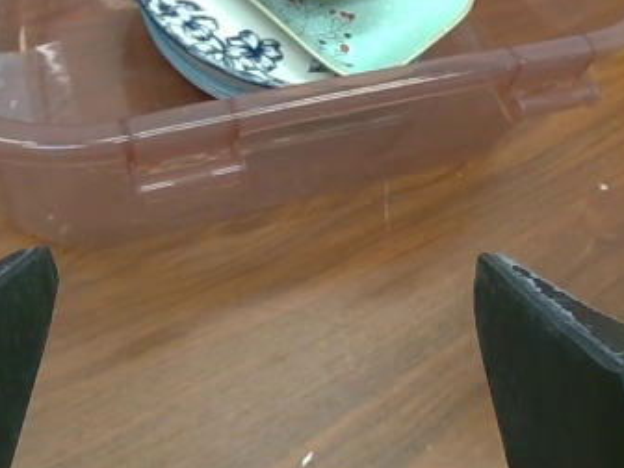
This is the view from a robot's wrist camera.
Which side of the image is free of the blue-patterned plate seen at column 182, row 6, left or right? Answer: Right.
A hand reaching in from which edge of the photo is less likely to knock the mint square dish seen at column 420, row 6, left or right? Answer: Left.
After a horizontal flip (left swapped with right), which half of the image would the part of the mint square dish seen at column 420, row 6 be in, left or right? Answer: Left.
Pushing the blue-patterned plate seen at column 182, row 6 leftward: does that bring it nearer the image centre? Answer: No.
